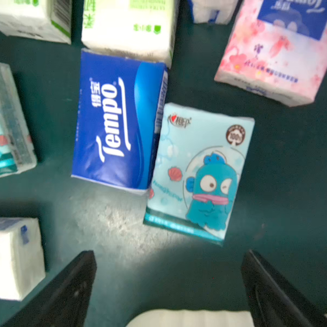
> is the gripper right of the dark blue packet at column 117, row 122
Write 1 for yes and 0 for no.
1
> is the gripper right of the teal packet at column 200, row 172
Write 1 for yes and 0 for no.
0
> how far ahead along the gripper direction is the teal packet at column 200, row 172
approx. 31 mm
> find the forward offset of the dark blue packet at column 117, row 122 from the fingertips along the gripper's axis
approx. 45 mm
